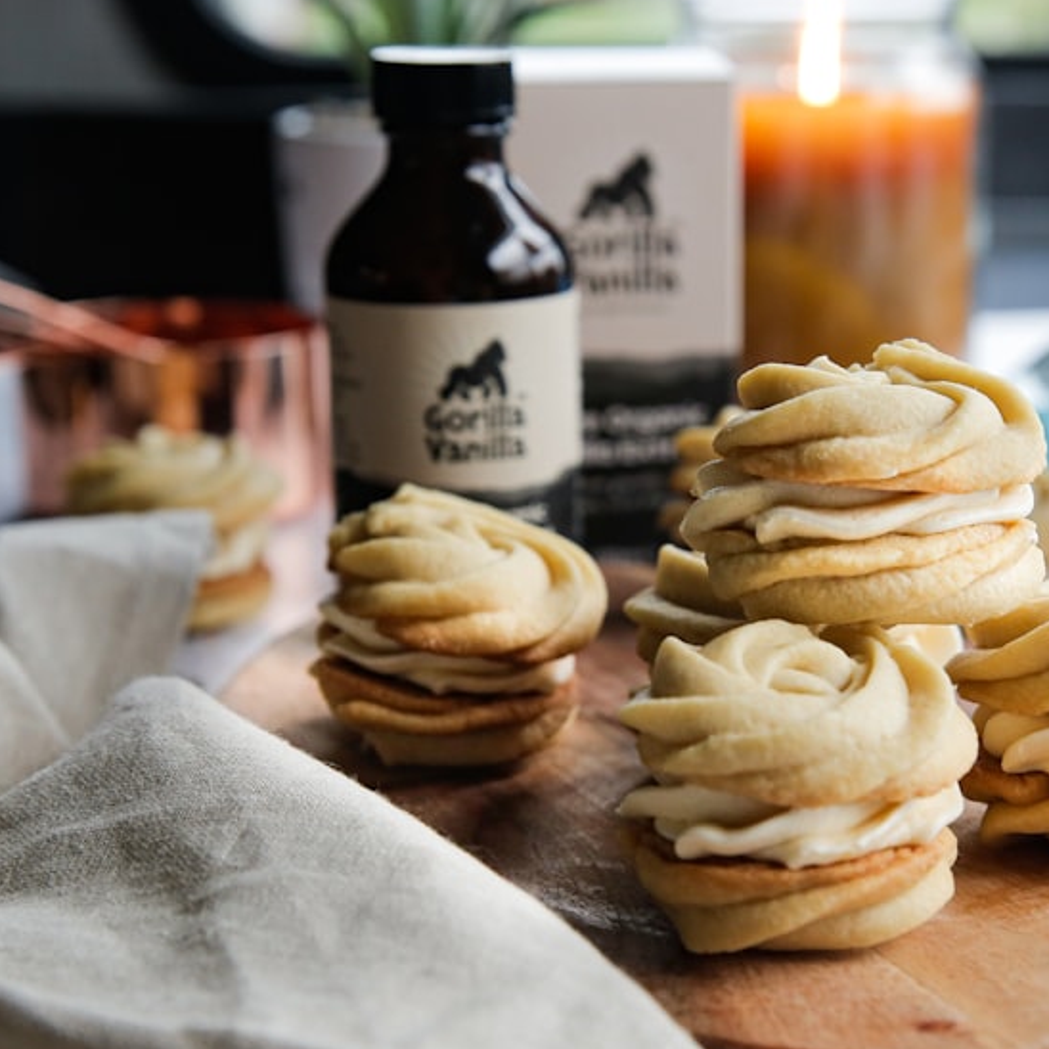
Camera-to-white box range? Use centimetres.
Estimated at 74.0 centimetres.
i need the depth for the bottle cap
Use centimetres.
That's 62.8 centimetres.
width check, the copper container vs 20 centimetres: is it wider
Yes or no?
no
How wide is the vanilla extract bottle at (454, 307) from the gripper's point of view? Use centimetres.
About 5.0 centimetres across.
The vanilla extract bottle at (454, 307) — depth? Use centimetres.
It's about 63.5 centimetres away.
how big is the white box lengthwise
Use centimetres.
close to 11.8 centimetres
